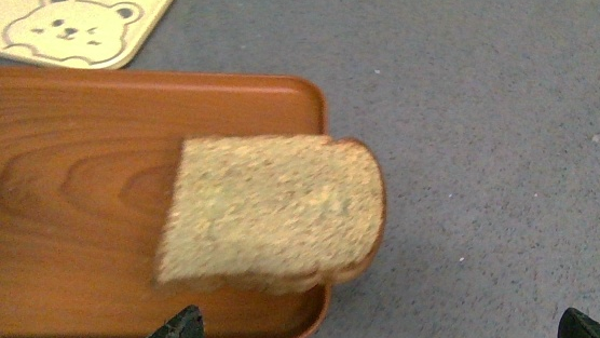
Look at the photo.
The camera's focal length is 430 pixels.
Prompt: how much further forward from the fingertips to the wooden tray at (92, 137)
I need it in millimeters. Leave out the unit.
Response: 238

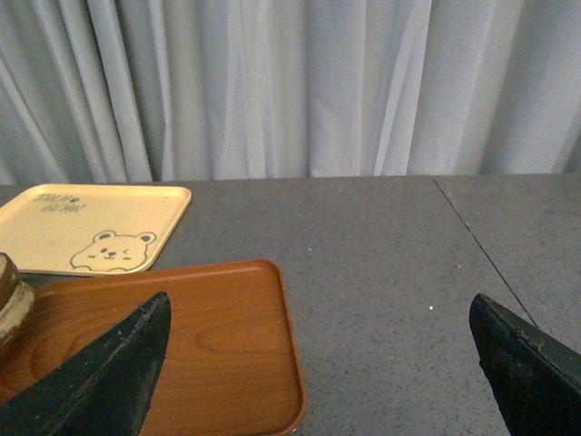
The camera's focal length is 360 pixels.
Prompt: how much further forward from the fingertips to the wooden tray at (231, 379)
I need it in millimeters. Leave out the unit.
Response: 144

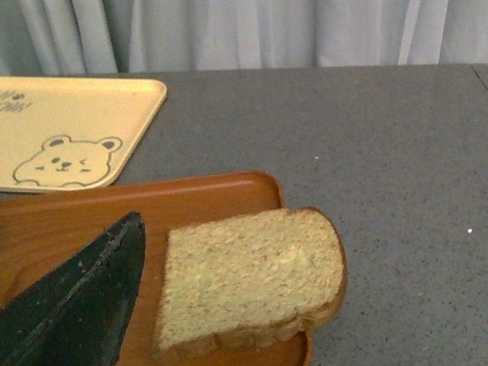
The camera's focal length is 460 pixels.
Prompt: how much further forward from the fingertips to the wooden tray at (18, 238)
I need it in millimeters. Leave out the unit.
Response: 229

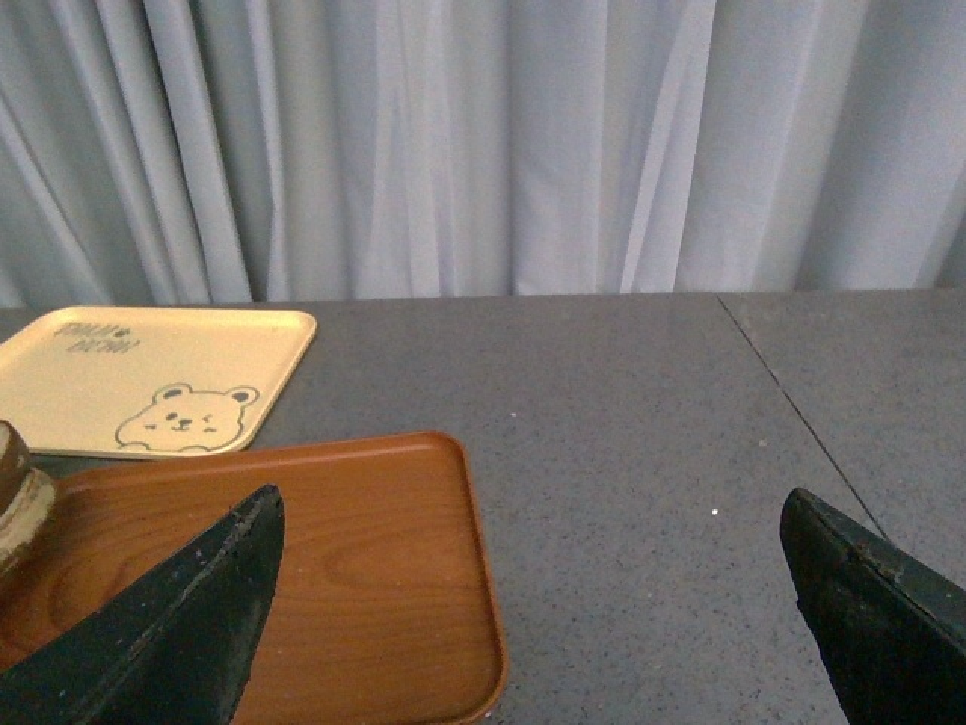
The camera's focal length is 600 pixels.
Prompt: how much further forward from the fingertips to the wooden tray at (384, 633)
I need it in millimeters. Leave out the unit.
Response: 142

